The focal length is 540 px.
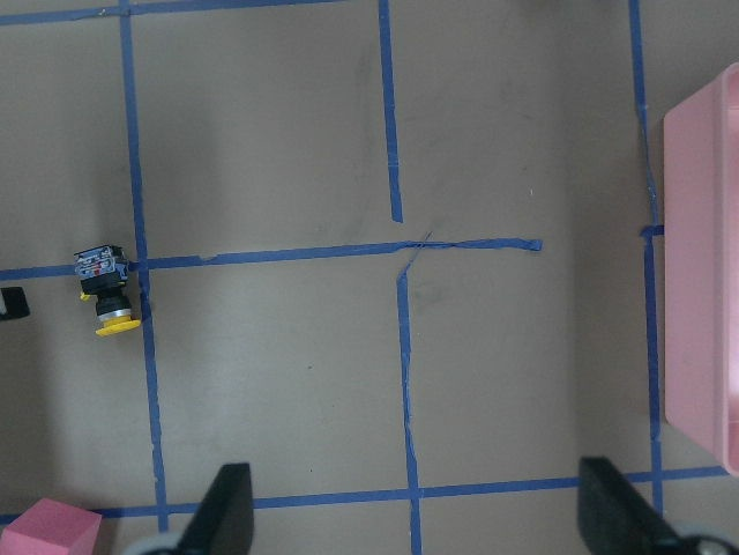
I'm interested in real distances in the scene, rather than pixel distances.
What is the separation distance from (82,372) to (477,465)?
38.8 cm

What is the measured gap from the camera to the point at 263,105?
501mm

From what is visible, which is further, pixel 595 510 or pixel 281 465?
pixel 281 465

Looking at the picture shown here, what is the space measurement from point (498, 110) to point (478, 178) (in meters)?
0.066

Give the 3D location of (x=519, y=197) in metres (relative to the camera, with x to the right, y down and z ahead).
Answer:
(0.140, -0.077, 0.506)

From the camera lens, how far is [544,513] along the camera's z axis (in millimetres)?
517

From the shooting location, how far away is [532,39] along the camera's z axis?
50.0 centimetres

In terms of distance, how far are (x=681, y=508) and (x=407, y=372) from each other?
299 mm

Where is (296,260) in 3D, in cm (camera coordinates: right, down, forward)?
(-7.1, -1.7, 50.7)

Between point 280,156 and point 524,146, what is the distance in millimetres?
230

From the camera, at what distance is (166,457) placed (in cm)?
51.3

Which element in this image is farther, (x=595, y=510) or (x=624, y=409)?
(x=624, y=409)

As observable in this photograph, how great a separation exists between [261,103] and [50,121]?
199 millimetres

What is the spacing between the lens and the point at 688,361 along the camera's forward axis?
0.469 m

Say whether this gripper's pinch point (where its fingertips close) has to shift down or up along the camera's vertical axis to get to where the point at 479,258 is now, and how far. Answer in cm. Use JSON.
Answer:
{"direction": "up", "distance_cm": 7.7}

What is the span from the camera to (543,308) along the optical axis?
510mm

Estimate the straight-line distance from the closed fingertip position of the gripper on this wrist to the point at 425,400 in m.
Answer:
0.359

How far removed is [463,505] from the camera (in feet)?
1.695

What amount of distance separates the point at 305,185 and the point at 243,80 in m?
0.113

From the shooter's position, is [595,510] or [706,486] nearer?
[595,510]

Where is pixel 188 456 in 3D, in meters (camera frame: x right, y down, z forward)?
(-0.174, 0.169, 0.513)

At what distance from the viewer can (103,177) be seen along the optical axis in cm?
50.3

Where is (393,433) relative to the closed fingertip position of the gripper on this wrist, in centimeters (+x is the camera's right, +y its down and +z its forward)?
(0.9, 9.0, 35.3)

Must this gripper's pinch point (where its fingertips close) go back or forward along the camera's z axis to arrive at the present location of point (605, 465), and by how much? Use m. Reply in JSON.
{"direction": "back", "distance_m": 0.022}

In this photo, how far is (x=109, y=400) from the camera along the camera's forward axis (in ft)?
1.674
